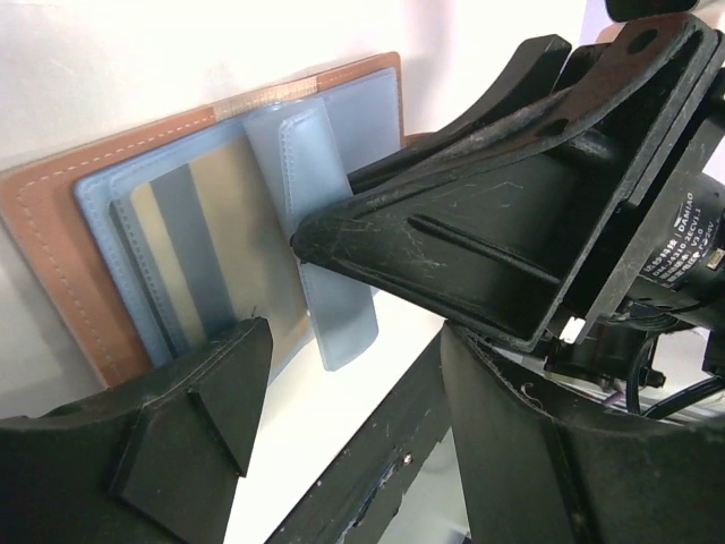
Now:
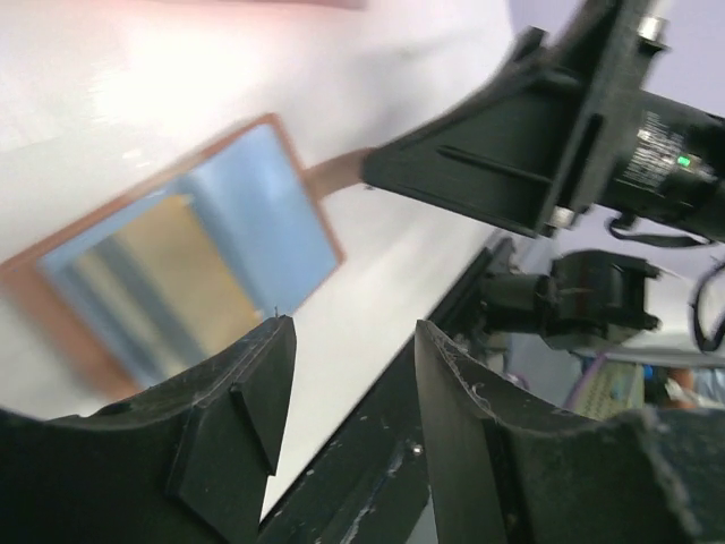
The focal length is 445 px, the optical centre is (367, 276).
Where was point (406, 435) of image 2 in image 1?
[400, 445]
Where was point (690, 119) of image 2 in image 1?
moved
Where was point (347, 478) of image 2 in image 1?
[346, 489]
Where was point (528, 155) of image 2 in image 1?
moved
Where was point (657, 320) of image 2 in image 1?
[663, 377]
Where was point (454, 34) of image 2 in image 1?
[544, 26]
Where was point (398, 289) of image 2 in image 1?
hidden
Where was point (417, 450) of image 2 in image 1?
[406, 460]
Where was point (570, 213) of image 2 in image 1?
moved
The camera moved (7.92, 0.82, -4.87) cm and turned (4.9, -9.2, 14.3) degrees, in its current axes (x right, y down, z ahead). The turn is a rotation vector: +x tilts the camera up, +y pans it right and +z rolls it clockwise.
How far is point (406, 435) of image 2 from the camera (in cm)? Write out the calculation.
Match in image 1: (400, 445)
Lens distortion: small
With the camera's turn undone = (400, 445) rotated by (-4.9, 9.2, -14.3) degrees = (524, 473)
Shift in x = 524 - 406 = 118 px
Pixels from centre = 524 - 367 = 157 px
Depth = (focal length * move right - pixels from centre * move ahead) / shift = (445 * 7.92 - 157 * (-4.87)) / 118 = (3524.4 - (-764.59)) / 118 = 4288.99 / 118 = 36.3 cm
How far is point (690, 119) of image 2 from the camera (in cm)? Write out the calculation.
Match in image 1: it moved, so can't triangulate
Depth ~ 19.9 cm
